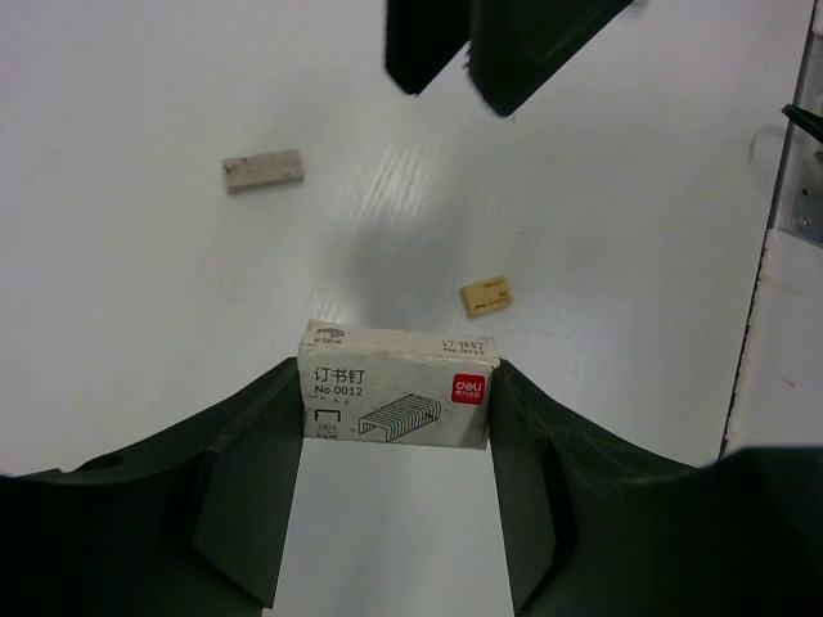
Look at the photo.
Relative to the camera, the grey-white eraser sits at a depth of 34.9 cm.
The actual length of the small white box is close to 5.1 cm.
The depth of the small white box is 13.5 cm.
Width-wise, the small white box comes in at 3.1 cm.
